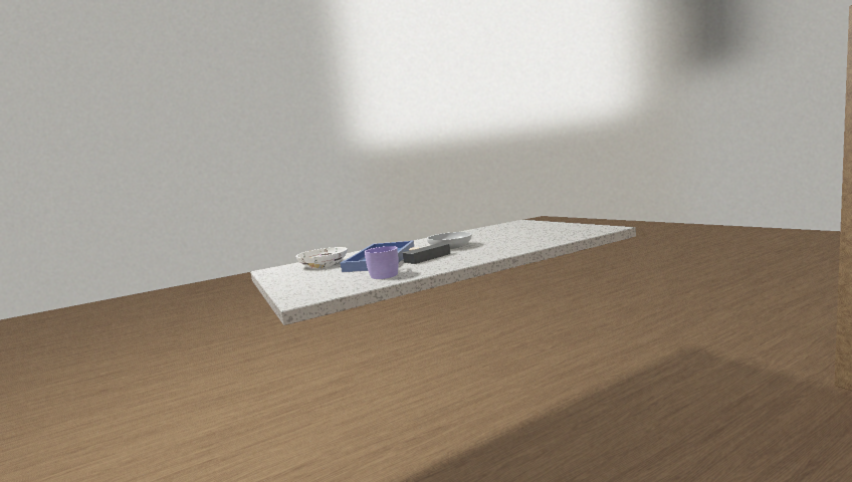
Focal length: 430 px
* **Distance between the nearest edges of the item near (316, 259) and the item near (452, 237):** 23.9 centimetres
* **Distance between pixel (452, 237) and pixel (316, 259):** 43.0 centimetres
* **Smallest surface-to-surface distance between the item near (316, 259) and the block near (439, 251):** 18.6 centimetres
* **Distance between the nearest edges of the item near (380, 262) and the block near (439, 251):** 4.9 centimetres
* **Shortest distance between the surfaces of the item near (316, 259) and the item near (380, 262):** 18.7 centimetres
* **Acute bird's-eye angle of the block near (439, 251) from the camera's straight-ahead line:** 50 degrees
